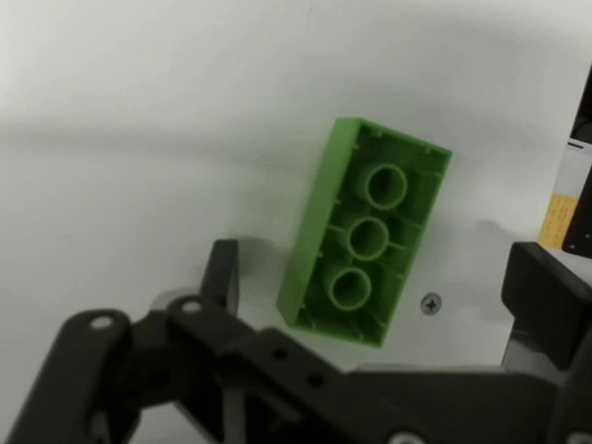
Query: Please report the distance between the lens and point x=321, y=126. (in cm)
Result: 15.9 cm.
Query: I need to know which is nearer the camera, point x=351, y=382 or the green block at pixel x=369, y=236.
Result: Point x=351, y=382.
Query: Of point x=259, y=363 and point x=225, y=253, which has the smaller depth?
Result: Point x=259, y=363.
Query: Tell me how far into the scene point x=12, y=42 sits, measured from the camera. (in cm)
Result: 13.3 cm.
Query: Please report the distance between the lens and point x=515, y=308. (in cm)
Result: 15.6 cm.
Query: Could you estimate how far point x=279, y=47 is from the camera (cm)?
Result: 15.1 cm.
